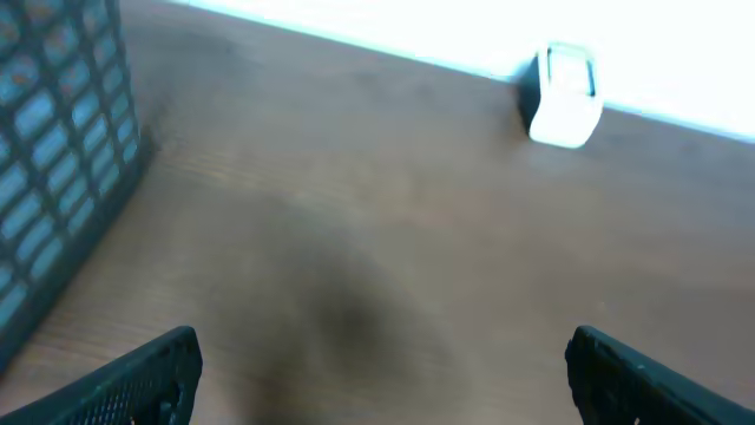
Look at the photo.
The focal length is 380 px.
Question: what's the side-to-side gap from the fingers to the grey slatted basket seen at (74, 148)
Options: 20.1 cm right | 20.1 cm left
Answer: 20.1 cm left

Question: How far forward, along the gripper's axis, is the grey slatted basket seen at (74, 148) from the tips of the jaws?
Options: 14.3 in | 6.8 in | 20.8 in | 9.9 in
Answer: 6.8 in

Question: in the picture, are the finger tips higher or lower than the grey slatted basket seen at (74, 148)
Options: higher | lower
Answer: lower

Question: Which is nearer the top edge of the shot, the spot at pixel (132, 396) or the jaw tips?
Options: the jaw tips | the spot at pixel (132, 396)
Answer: the jaw tips

